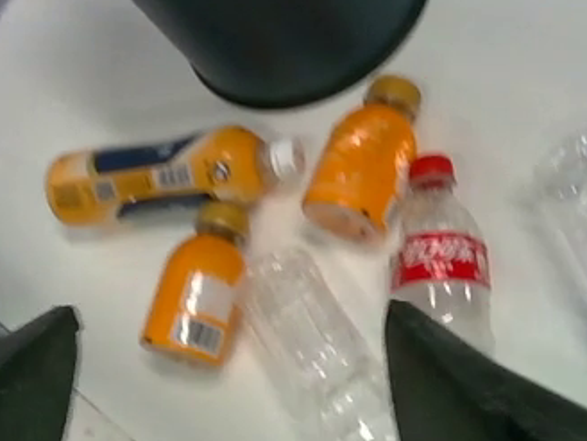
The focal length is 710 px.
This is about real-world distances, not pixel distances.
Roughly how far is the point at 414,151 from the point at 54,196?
0.29 m

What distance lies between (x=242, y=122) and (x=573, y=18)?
0.872 ft

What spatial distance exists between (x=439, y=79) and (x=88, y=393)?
0.37m

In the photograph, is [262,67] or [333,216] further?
[262,67]

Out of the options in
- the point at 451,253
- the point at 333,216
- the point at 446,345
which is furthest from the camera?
the point at 333,216

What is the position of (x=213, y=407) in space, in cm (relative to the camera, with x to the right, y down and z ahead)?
(-6.0, 13.9, 52.4)

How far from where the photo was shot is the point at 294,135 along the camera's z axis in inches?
22.70

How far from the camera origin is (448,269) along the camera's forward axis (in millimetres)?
430

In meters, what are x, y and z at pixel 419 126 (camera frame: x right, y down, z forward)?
(0.094, -0.070, 0.537)

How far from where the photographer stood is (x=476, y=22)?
0.55 meters

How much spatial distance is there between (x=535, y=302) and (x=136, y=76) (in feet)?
1.36

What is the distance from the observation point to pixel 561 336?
1.477 feet

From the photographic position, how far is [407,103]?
0.51m

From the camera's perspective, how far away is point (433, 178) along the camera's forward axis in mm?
477

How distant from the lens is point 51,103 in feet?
2.31

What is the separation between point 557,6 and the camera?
527 millimetres

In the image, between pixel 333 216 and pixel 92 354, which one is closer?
pixel 333 216

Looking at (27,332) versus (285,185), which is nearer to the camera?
(27,332)

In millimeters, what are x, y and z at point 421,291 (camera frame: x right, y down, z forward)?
(77, 43, 433)

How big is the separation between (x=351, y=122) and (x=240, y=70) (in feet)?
0.34

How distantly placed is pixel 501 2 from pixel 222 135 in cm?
23.5

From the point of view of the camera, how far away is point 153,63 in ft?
2.18

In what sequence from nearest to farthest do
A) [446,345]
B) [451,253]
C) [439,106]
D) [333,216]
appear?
[446,345] → [451,253] → [333,216] → [439,106]
